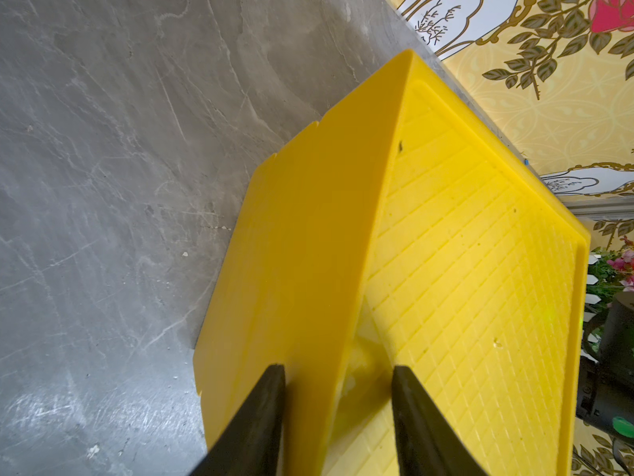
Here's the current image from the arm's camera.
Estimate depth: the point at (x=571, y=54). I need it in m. 0.380m.
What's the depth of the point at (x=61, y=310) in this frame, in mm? 223mm.
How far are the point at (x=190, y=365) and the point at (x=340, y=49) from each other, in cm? 38.8cm.
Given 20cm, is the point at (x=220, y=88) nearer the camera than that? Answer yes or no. No.
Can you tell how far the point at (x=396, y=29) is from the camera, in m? 0.391m.
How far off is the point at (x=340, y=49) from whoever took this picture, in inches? 13.5in.
